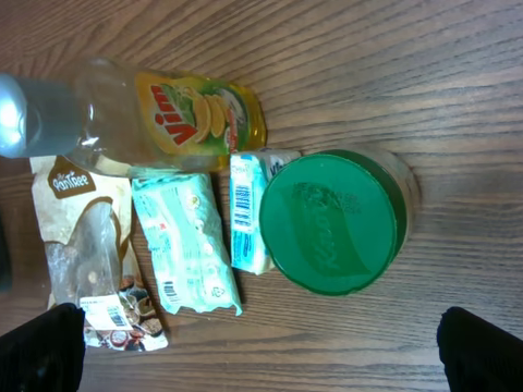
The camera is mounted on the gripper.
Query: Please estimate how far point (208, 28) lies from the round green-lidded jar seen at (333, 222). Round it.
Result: Approximately 8 inches
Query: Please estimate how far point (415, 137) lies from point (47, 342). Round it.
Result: Approximately 8 inches
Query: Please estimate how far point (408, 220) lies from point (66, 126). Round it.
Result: Approximately 6 inches
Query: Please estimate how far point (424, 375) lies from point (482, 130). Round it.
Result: Approximately 6 inches
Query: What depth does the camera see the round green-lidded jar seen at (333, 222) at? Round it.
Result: Approximately 6 inches
